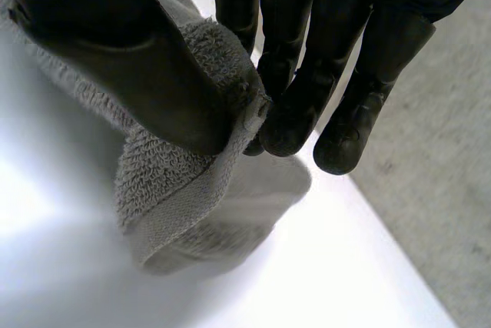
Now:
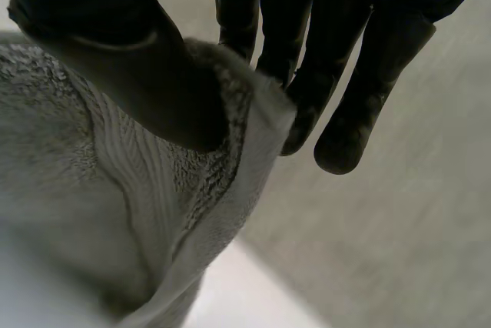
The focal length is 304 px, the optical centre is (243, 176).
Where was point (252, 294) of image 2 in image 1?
[355, 215]
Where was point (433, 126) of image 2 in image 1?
out of view
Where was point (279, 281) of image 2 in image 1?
[382, 213]
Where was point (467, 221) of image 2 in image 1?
out of view
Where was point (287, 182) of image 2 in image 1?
[429, 101]
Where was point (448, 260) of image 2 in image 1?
out of view
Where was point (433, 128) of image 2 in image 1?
out of view
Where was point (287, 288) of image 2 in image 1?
[390, 222]
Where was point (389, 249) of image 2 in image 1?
out of view
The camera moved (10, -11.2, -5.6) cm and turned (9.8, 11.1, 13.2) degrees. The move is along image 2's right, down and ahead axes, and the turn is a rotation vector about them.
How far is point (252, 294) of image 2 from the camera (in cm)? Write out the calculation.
Match in image 1: (355, 215)
Lens distortion: small
With the camera's turn undone = (355, 215) rotated by (-9.8, -11.1, -13.2) degrees = (306, 246)
Disparity in x = 306 - 252 = 54 px
Pixels from centre = 306 - 243 = 63 px
Depth = (focal length * move right - pixels from centre * move ahead) / disparity = (304 * 10 - 63 * (-5.6)) / 54 = (3040 - (-352.8)) / 54 = 3392.8 / 54 = 62.8 cm
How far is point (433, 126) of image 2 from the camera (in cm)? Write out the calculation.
Match in image 1: out of view, so can't triangulate
Depth ~ 56.2 cm
